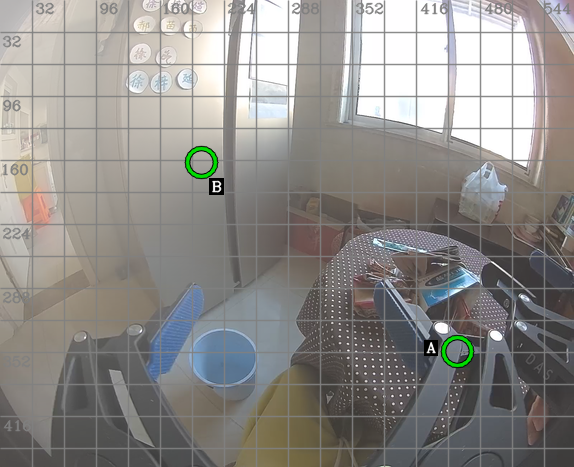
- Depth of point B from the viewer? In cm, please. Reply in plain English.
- Point B is at a depth of 79.3 cm.
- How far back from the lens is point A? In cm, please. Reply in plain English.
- The depth of point A is 5.0 cm.
